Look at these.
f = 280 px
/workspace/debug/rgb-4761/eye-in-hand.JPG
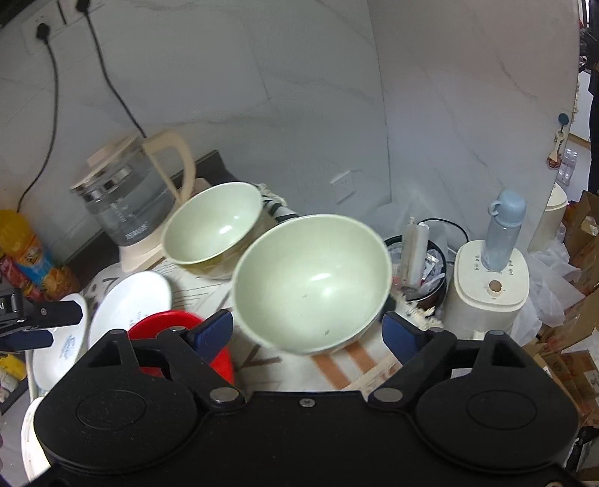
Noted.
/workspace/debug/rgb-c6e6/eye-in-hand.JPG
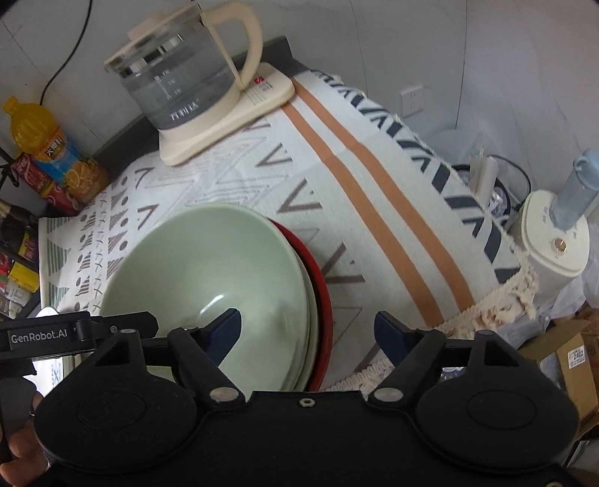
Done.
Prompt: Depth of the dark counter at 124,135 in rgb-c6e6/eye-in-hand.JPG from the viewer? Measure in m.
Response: 0.421 m

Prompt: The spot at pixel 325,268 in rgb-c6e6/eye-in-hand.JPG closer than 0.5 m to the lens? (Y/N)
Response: Y

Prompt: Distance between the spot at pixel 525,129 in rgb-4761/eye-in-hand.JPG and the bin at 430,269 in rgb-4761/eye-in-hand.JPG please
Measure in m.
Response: 0.454 m

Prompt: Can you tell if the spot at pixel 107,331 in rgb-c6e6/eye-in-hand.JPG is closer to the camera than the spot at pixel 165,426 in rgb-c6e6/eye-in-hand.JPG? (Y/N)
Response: N

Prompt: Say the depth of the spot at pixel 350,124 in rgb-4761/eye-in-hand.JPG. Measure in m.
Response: 0.768 m

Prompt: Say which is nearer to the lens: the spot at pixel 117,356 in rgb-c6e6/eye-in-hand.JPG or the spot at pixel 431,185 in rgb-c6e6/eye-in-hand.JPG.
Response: the spot at pixel 117,356 in rgb-c6e6/eye-in-hand.JPG

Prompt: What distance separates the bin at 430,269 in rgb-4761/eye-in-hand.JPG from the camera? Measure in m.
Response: 0.714 m

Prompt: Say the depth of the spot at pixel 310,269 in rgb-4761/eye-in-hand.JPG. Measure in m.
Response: 0.324 m

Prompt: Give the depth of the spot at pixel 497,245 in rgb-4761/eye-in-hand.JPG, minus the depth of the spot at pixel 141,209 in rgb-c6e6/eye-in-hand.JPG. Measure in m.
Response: 0.138 m

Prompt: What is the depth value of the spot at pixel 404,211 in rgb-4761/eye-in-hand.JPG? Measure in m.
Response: 0.937 m

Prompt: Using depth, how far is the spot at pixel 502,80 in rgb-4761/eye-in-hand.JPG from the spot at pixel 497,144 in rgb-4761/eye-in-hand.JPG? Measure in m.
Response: 0.174 m

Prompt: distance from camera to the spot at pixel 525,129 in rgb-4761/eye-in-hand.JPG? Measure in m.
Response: 0.456 m

